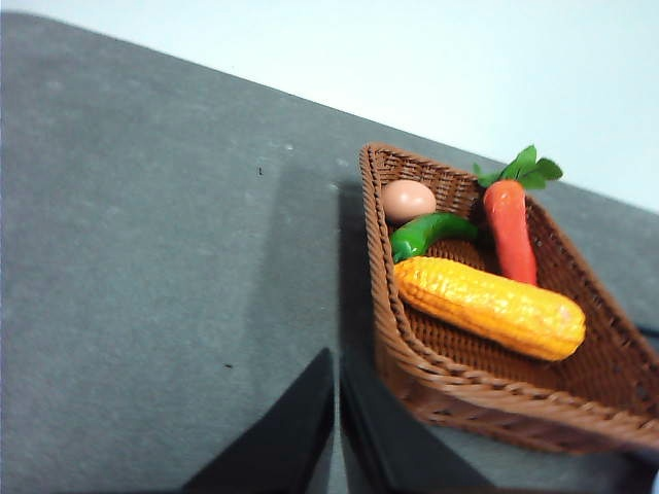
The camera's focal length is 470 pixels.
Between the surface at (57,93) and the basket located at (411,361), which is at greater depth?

That's the surface at (57,93).

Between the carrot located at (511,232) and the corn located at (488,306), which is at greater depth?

That's the carrot.

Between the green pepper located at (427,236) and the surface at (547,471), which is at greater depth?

That's the green pepper located at (427,236).

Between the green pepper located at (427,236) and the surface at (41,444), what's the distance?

Straight line: 29.0 centimetres.

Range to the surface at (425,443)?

It's 7.7 centimetres away.

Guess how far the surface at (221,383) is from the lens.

About 25.2 centimetres.

